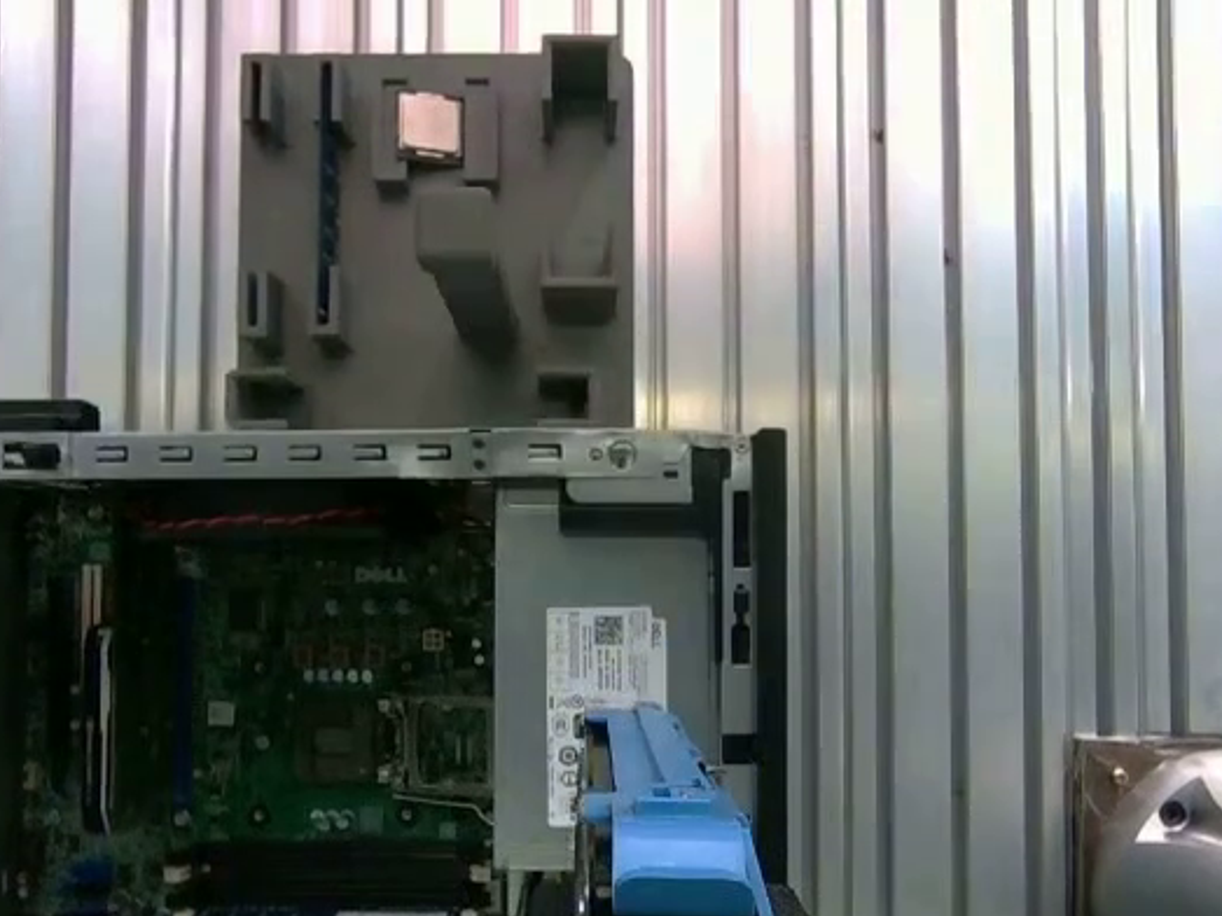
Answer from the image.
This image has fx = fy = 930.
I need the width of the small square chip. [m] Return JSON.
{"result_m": 0.032}
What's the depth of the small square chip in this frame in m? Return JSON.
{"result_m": 0.479}
